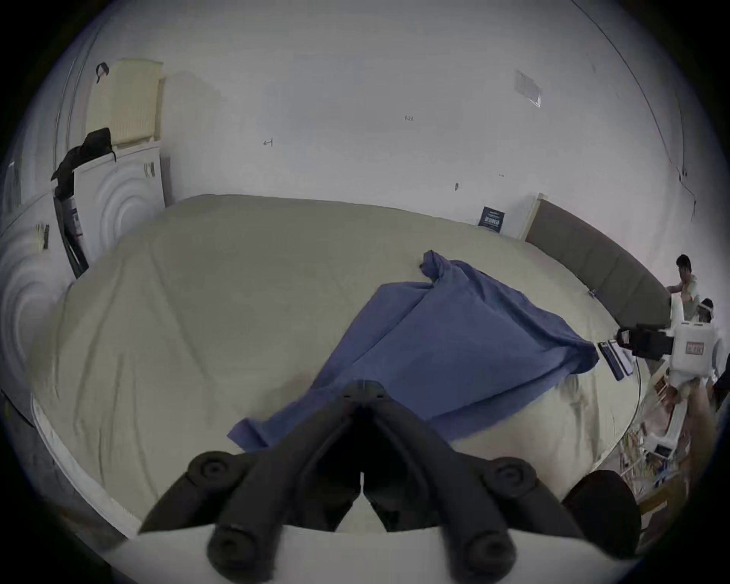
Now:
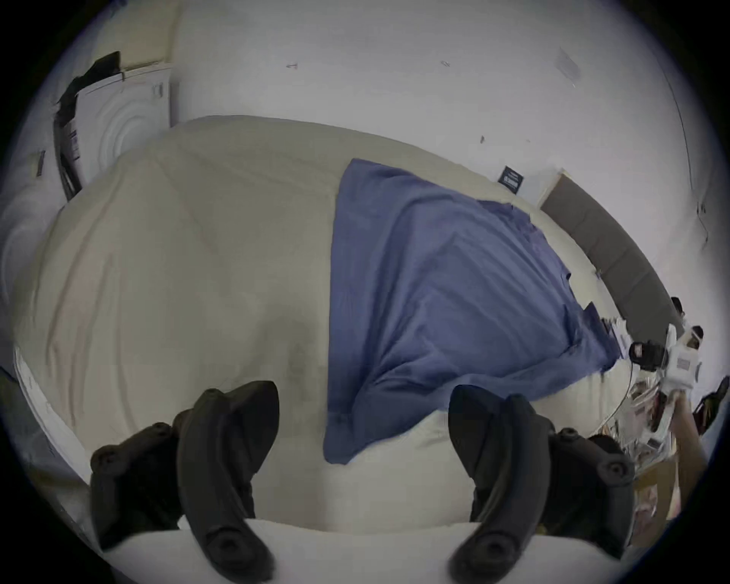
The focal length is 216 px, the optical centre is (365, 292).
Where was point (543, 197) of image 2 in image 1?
[526, 227]
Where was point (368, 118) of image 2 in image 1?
[344, 186]
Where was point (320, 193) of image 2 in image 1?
[285, 296]
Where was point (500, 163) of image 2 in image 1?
[479, 205]
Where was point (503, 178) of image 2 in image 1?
[483, 219]
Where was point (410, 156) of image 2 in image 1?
[384, 223]
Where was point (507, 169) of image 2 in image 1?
[486, 209]
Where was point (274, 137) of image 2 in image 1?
[253, 225]
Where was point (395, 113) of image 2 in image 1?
[368, 178]
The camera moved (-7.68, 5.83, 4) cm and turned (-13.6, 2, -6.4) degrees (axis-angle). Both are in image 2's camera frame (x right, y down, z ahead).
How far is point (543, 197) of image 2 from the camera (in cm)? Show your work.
Same point in image 1: (526, 227)
Lens distortion: too large to triangulate
Depth ≈ 99.6 cm
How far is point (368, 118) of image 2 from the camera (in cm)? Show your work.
Same point in image 1: (344, 186)
Lens distortion: too large to triangulate
Depth ≈ 77.2 cm
